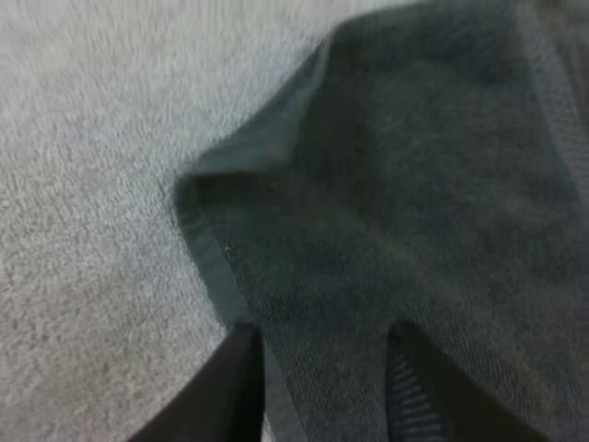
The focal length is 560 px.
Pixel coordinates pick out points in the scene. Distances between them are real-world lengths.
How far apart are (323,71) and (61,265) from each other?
135 millimetres

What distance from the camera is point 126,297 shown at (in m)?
0.212

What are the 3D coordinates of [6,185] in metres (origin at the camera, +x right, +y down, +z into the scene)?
(-0.109, -0.017, 0.206)

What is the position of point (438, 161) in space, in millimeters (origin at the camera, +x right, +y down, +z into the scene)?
(61, -32, 260)

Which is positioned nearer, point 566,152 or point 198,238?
point 198,238

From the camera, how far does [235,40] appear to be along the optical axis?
23.8 cm

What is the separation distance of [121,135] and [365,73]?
0.112 metres

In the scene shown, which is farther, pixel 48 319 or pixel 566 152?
pixel 566 152

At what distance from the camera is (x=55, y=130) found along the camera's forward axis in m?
0.213

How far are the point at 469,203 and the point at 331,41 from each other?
0.097m

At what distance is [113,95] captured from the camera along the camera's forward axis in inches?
8.69

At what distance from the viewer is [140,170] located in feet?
0.721

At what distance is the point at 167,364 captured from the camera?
21.3cm

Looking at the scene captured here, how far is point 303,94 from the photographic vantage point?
0.243m

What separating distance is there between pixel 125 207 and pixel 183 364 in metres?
0.064

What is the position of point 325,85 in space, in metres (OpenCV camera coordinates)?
(0.008, -0.064, 0.248)

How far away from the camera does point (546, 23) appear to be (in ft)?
0.938

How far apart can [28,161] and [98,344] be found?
7.2cm

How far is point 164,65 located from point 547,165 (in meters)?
0.184

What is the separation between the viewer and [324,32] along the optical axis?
0.250 meters
